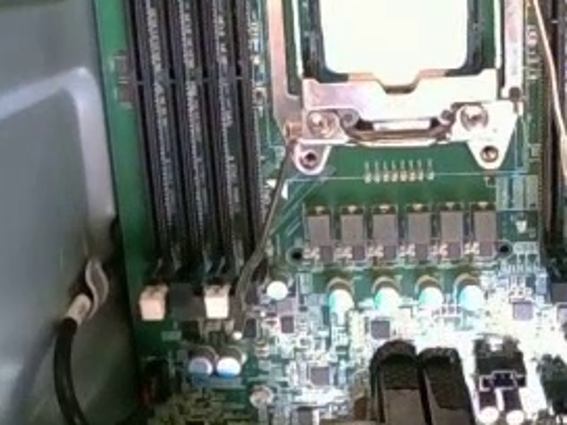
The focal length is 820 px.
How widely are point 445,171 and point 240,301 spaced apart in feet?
0.248

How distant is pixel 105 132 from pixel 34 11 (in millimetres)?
56

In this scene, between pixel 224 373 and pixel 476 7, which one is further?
pixel 224 373

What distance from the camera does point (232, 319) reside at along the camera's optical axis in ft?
0.913

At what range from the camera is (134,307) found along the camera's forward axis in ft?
0.917

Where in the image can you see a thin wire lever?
(547, 48)

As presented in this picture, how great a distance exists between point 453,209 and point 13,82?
133 millimetres

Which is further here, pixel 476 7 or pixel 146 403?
pixel 146 403

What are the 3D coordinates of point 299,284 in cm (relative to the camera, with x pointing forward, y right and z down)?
(27.2, 0.5, 2.3)

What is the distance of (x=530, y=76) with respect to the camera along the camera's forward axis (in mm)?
241

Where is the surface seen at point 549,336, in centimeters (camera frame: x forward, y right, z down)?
(26.8, 8.7, 4.1)

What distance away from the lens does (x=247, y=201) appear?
0.263 metres

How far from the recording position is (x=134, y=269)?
0.275 m

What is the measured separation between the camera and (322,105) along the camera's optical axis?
24.4 centimetres

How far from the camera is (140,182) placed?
10.49 inches

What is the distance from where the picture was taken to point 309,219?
258 mm

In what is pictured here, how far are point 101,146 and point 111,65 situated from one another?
2.6 cm

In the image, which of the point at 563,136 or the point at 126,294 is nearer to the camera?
the point at 563,136
